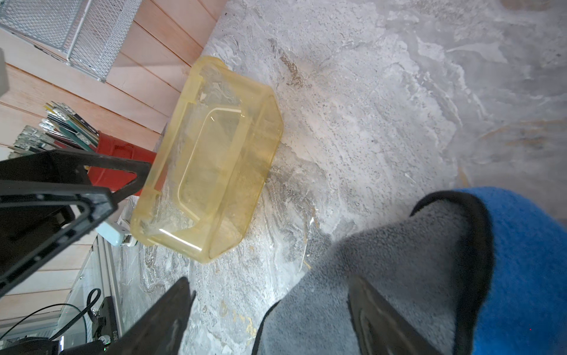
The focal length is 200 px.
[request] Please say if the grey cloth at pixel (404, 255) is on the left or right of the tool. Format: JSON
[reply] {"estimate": "right"}
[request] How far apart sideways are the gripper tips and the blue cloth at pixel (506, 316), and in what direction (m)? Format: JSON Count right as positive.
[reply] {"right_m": 0.108}
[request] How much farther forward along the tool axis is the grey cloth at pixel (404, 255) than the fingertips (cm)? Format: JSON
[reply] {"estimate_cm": 2.1}
